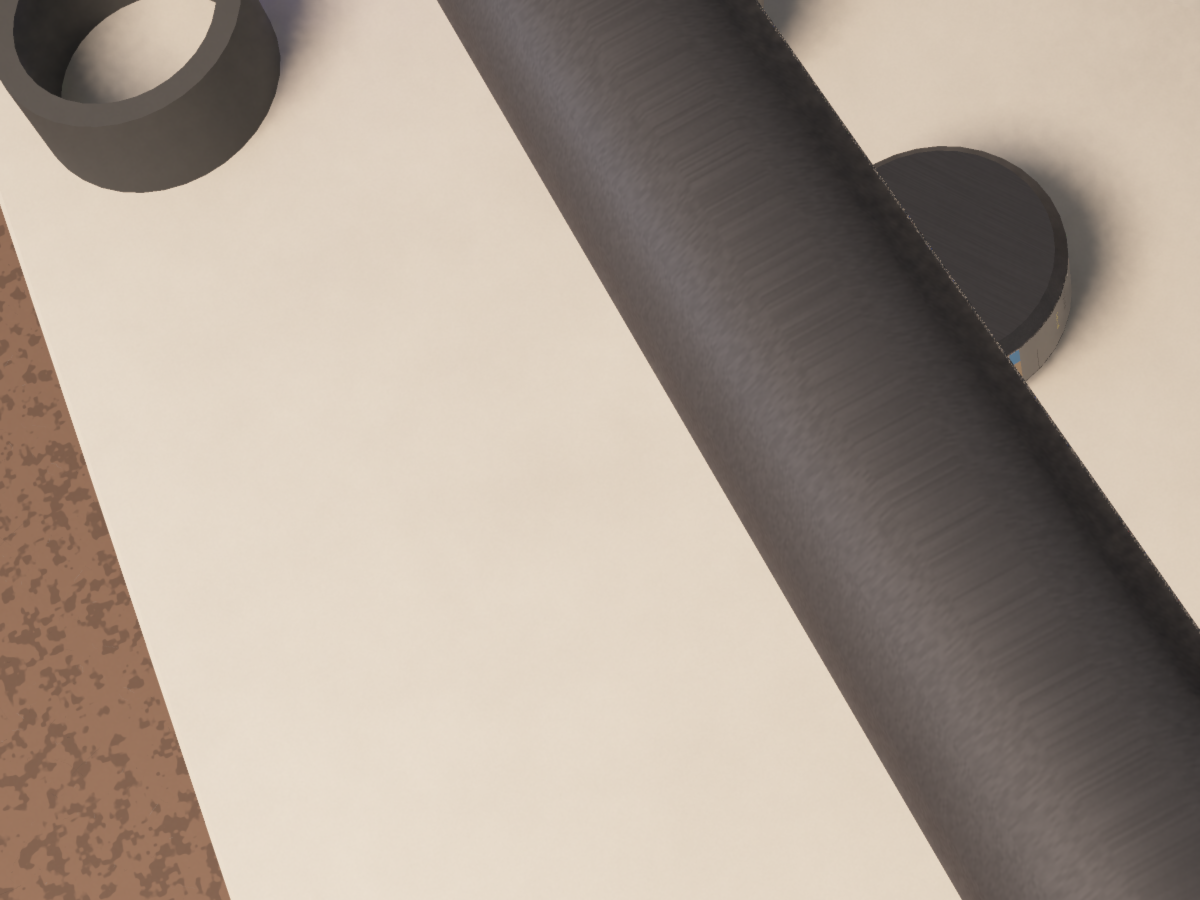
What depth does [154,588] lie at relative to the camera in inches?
38.32

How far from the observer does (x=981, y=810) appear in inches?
13.48

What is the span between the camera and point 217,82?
39.58 inches

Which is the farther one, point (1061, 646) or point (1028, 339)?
point (1028, 339)

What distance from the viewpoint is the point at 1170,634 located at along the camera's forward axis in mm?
349

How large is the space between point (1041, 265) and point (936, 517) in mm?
572

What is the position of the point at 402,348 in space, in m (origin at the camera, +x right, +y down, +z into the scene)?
(-0.069, -0.035, 0.993)

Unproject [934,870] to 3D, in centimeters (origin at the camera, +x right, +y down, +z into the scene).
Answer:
(10.4, 13.0, 88.2)

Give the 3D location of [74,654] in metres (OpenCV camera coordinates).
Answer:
(-0.329, 0.128, 1.782)

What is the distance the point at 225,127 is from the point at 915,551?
2.296 ft

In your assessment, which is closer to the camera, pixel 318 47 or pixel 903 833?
pixel 903 833

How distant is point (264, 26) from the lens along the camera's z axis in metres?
1.035

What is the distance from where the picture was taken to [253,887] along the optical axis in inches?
36.32

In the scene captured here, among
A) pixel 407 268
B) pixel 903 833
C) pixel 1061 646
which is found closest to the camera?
pixel 1061 646

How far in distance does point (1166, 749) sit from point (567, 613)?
61.2 centimetres

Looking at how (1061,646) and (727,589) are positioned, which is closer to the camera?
(1061,646)

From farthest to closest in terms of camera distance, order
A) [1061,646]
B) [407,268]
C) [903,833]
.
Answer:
[407,268], [903,833], [1061,646]

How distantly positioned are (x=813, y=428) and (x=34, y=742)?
4.754 feet

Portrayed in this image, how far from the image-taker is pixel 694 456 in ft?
3.131

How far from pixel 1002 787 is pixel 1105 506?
0.151 feet

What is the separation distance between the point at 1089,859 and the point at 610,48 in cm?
15.3

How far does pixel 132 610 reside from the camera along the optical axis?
5.861 ft

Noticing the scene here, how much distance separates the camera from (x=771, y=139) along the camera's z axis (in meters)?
0.407
